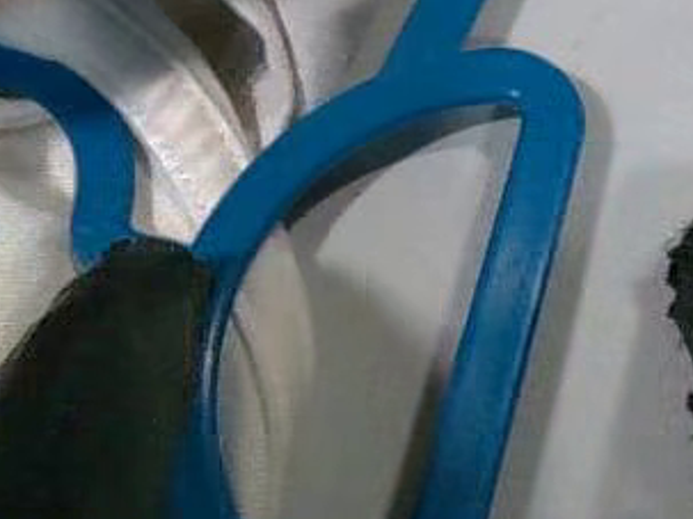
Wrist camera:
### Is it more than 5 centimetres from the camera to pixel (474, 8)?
Yes

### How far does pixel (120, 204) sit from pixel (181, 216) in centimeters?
~0.8 centimetres

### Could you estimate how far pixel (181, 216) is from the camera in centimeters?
Around 11.7 centimetres.

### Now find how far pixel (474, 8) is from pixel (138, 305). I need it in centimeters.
My estimate is 6.3 centimetres.

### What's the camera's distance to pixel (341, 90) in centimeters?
Close to 12.3 centimetres.

